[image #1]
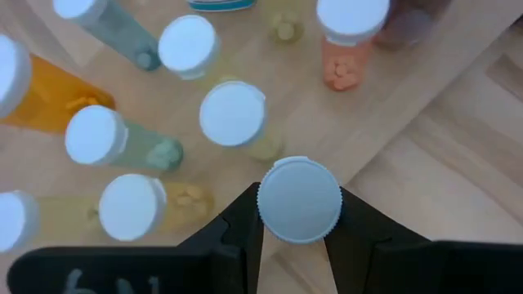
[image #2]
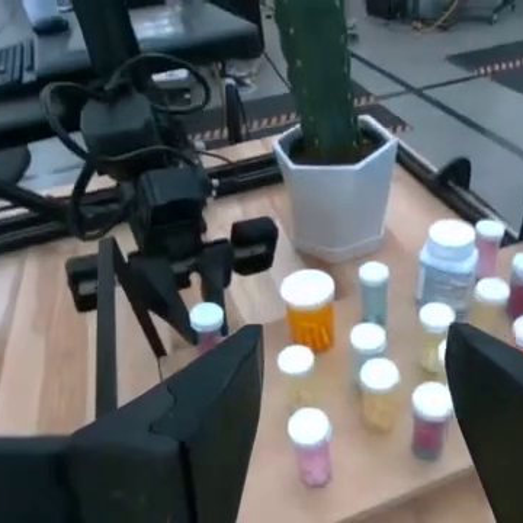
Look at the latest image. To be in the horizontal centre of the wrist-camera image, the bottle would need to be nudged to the left.
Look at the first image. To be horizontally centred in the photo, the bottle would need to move right.
